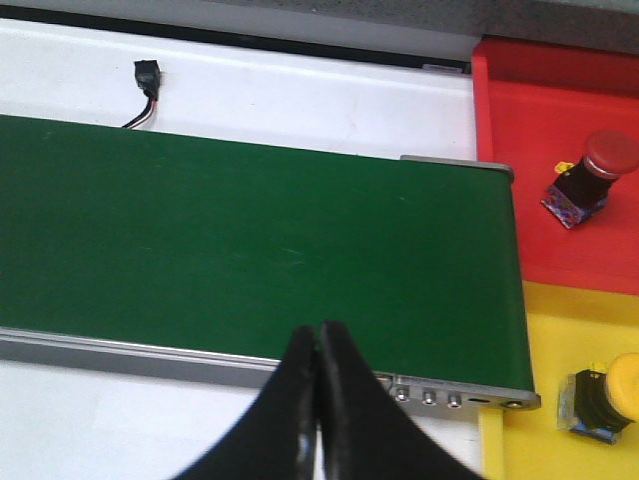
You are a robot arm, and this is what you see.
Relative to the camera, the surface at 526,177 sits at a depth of 426 millimetres.
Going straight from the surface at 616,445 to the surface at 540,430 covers 49 millimetres.
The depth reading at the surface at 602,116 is 465 millimetres.
